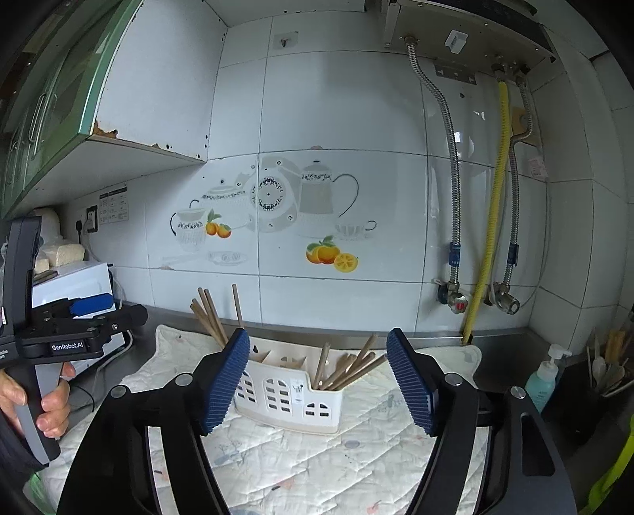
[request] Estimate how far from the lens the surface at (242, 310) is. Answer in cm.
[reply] 52.5 cm
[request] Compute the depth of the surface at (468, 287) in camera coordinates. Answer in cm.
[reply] 44.1 cm
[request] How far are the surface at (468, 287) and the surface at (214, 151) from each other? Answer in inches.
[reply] 24.2 in
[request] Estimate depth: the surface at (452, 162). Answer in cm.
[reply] 35.1 cm
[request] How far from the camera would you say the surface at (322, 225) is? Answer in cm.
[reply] 46.0 cm
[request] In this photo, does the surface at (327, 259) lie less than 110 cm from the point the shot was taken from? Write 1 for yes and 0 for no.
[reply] 1
